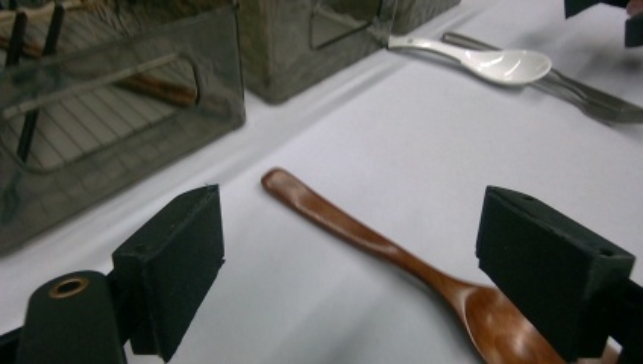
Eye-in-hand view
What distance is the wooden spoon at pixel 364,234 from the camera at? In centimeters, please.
Somewhere near 16.2 cm.
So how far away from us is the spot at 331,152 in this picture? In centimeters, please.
The camera is 20.9 cm from the spot at 331,152.
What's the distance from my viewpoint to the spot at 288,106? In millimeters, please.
The depth is 238 mm.
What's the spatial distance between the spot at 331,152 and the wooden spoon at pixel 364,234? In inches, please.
approx 2.6 in
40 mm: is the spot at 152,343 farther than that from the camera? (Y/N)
Y.
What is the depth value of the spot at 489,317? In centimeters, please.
It's roughly 13.6 cm from the lens.
